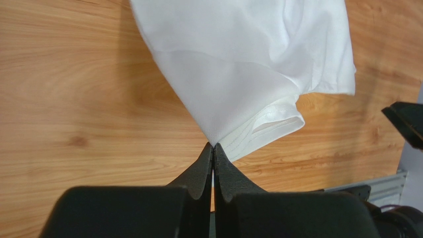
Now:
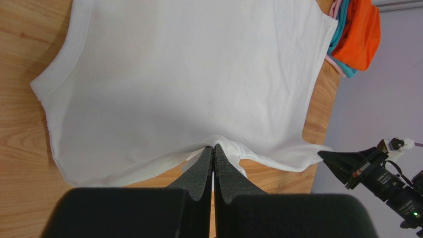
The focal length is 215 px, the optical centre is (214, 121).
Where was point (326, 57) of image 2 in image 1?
out of view
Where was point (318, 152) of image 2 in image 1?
[390, 105]
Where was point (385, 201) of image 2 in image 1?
out of view
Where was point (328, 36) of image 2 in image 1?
out of view
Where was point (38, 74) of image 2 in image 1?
out of view
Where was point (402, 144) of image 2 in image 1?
out of view
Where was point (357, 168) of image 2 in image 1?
out of view
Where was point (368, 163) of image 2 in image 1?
out of view
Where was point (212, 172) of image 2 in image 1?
on the gripper
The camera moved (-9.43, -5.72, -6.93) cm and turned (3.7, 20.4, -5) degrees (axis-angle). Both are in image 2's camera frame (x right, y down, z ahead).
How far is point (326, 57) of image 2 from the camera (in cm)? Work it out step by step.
Same point in image 1: out of view, so can't triangulate
Estimated depth ≈ 60.7 cm
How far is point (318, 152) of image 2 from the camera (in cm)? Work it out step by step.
Same point in image 1: (390, 105)
Lens distortion: small
Without the rotation = (390, 105) rotated by (-3.7, -20.4, 5) degrees = (288, 130)
Shift in x = 288 − 318 = -30 px
Pixels from centre = 288 − 214 = 74 px
Depth = (focal length × move right − pixels from centre × move ahead) ÷ shift = (215 × (-9.43) − 74 × (-6.93)) ÷ (-30) = (-2027.45 − (-512.82)) ÷ (-30) = -1514.63 ÷ (-30) = 50.5 cm
